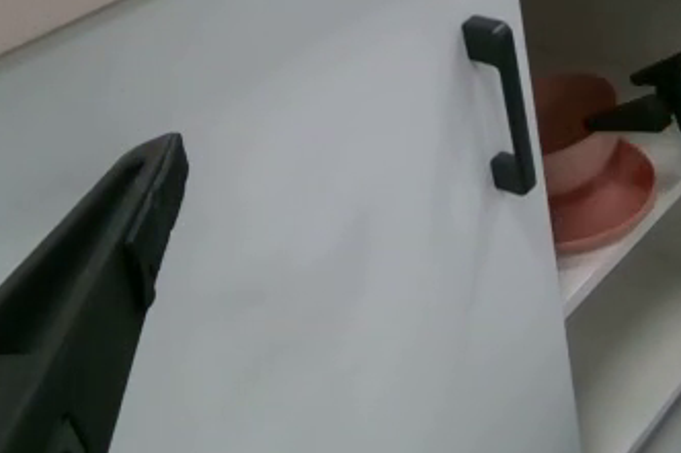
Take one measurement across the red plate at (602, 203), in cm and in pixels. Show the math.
True size ≈ 5.5 cm
Edges: (587, 186), (627, 233)
Size in pixels = √((627 - 587)² + (233 - 186)²) = 62 px
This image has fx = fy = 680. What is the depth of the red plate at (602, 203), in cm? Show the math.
Distance = focal length · true size / size in pixels = 680 · 5.5 / 62 = 60.3 cm
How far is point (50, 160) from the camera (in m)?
0.207
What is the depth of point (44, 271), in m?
0.089
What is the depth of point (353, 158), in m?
0.297
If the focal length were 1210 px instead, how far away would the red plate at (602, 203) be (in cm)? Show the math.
Distance = focal length · true size / size in pixels = 1210 · 5.5 / 62 = 107.3 cm
